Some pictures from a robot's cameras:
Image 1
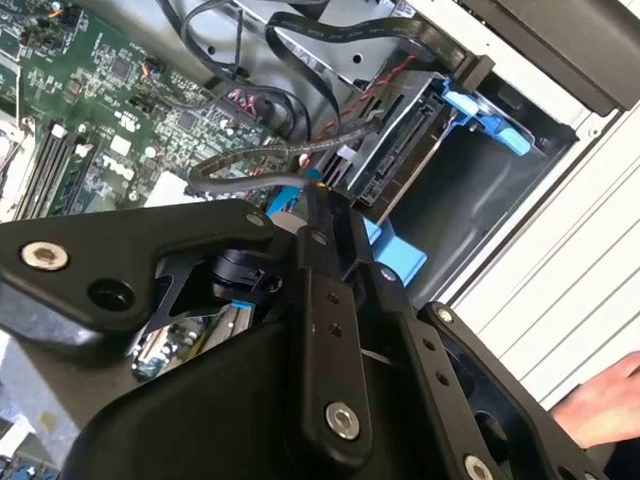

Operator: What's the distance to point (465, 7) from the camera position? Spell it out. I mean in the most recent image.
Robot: Sixteen centimetres
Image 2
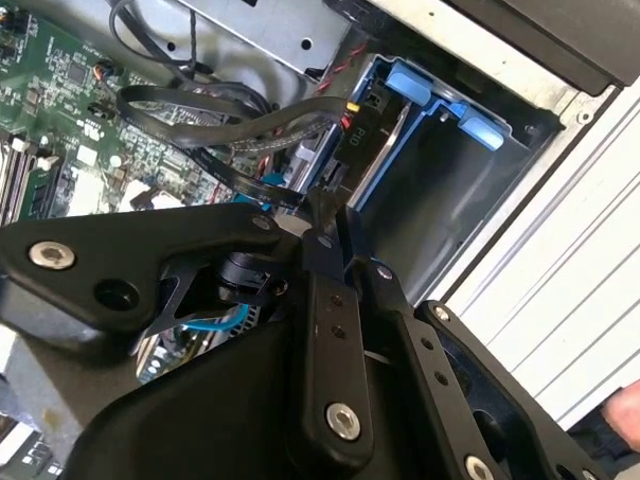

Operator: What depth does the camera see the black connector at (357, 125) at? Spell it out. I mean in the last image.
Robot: Sixteen centimetres
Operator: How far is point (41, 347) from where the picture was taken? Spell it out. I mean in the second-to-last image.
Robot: Seven centimetres
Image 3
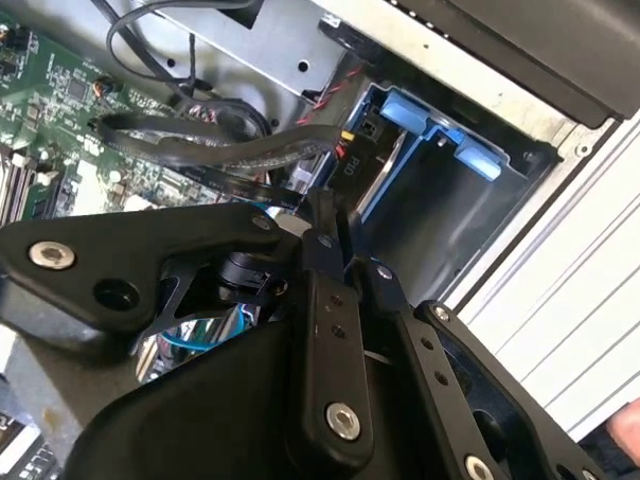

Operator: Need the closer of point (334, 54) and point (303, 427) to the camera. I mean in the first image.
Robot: Point (303, 427)
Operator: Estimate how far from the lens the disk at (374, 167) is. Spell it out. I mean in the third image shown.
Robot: Sixteen centimetres
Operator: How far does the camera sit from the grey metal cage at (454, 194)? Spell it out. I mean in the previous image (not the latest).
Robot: Twenty-one centimetres
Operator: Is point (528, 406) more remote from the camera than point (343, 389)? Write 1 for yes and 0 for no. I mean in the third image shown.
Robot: 1
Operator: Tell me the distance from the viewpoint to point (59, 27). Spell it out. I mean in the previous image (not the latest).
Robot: Twenty-eight centimetres
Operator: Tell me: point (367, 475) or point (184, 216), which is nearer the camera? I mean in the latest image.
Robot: Point (367, 475)
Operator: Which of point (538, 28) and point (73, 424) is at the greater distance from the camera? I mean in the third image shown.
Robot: Point (538, 28)
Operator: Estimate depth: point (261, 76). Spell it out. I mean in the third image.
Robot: Twenty-nine centimetres
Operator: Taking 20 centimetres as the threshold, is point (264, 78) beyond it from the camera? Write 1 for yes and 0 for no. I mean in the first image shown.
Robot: 1
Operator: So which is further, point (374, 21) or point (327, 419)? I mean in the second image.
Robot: Point (374, 21)
